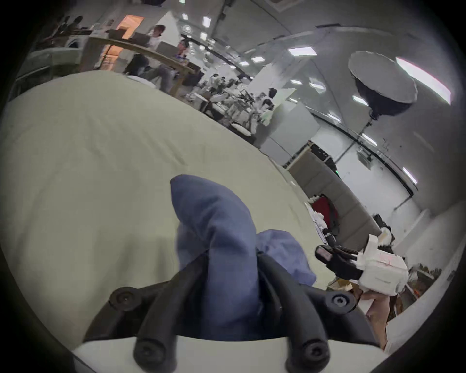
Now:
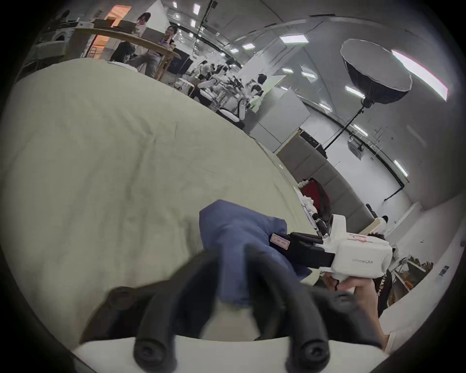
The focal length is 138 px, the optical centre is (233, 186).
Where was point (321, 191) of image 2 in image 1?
[331, 206]
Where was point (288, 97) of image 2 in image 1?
[298, 110]
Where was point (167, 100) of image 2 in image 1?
[188, 121]
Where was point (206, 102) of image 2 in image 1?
[218, 117]
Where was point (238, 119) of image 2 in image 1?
[250, 133]
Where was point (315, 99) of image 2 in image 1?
[324, 110]
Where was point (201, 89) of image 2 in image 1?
[213, 103]
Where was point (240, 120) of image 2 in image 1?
[251, 134]
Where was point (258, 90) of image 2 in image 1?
[269, 104]
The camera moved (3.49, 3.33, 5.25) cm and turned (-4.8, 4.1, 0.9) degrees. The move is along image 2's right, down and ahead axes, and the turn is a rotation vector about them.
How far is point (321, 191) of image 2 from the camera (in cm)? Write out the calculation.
Match in image 1: (331, 206)
Lens distortion: too large to triangulate
Depth by eye ≈ 92.7 cm
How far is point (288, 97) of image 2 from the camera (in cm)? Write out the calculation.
Match in image 1: (298, 110)
Lens distortion: too large to triangulate
Depth by eye ≈ 267.6 cm
